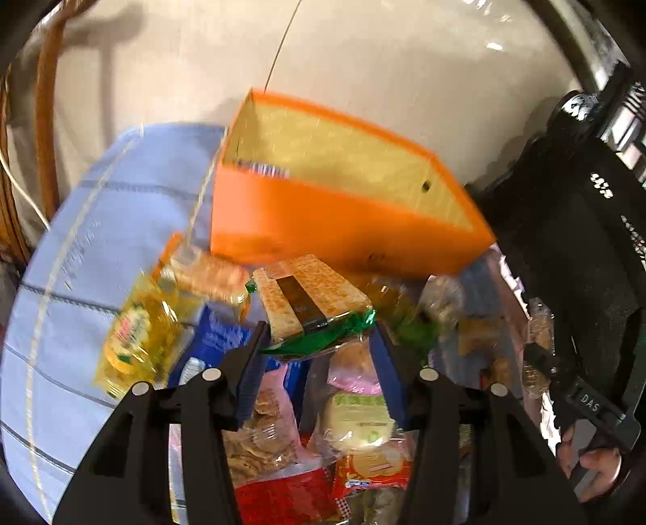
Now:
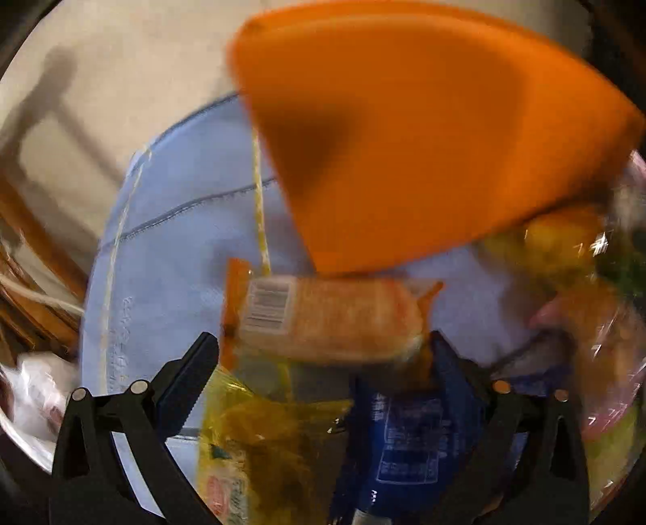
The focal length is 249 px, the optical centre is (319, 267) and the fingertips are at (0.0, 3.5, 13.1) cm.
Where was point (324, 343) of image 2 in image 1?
[204, 280]
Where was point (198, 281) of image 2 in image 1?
[149, 233]
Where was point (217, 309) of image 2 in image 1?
[155, 251]
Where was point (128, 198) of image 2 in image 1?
[116, 157]
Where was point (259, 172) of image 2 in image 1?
[203, 189]
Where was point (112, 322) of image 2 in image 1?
[78, 233]
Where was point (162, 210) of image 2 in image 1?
[137, 179]
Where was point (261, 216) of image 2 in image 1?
[194, 214]
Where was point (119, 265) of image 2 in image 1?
[97, 200]
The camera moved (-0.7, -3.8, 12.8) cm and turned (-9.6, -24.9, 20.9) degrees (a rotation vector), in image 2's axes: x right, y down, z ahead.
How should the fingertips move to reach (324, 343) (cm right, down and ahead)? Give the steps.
Match in image 1: (204, 280)
Lens distortion: small
Without the rotation = (204, 280) rotated by (9.6, 24.9, -20.9) degrees = (321, 257)
Parallax in y = 257 - 343 = -86 px
Pixels from centre = 257 - 267 = -10 px
Depth = (focal length × move down - pixels from centre × move ahead) / parallax = (249 × (-3.8) - (-10) × 12.8) / (-86) = (-946.2 - (-128)) / (-86) = -818.2 / (-86) = 9.5 cm
Right of the camera = (x - centre x) × depth / focal length = (324 - 319) × 9.5 / 249 = 0.2 cm
Down from the camera = (y - centre y) × depth / focal length = (343 - 267) × 9.5 / 249 = 2.9 cm
From the fingertips = (right, down, depth) - fingertips = (0.2, 2.9, 9.5) - (0.0, 3.5, 13.1) = (0.2, -0.6, -3.6) cm
Between the fingers? maybe
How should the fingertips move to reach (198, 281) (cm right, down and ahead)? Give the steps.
Match in image 1: (149, 233)
Lens distortion: too large to triangulate
Depth ≈ 14.7 cm
Right of the camera ≈ -7.8 cm
Down from the camera ≈ 0.9 cm
From the fingertips = (right, down, depth) - fingertips = (-7.8, 0.9, 14.7) - (0.0, 3.5, 13.1) = (-7.8, -2.6, 1.6) cm
Between the fingers? no
